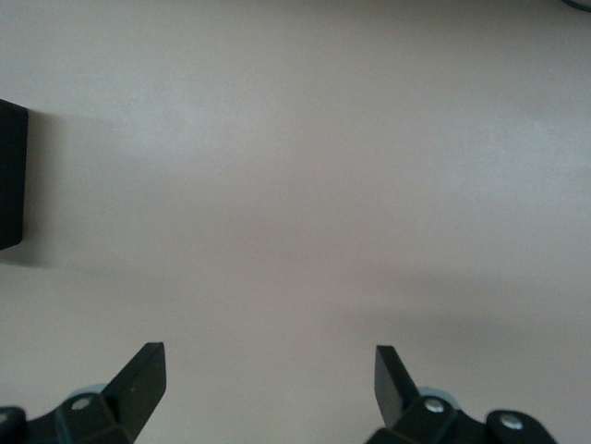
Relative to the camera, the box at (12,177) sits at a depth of 55 cm.
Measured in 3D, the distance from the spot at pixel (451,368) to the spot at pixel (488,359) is 6 cm.
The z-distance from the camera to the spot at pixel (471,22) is 53 cm.
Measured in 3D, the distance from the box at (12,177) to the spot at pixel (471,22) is 74 cm.
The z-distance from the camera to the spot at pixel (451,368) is 59 cm.
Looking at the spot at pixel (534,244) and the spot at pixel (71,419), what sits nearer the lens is the spot at pixel (71,419).
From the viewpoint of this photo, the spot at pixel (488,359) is 59 cm away.
